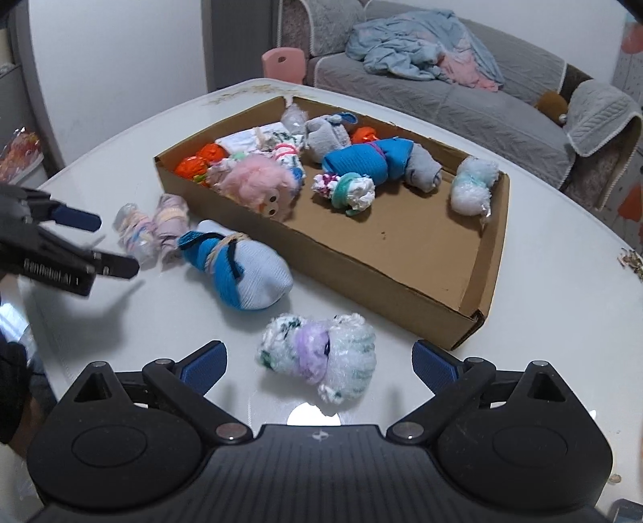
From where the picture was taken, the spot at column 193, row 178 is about 0.26 meters away.
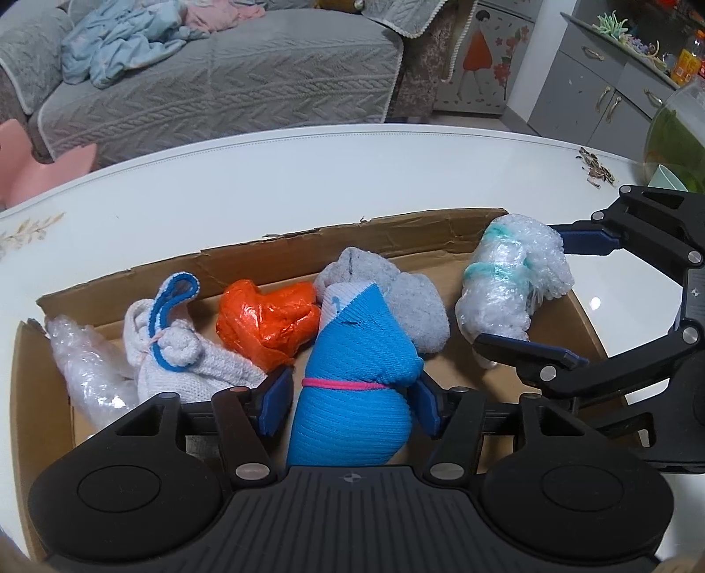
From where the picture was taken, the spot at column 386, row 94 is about 0.86 meters away.
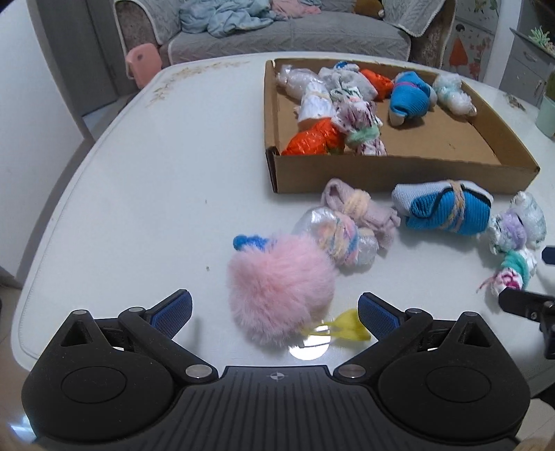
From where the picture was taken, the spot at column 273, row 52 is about 0.44 meters away.
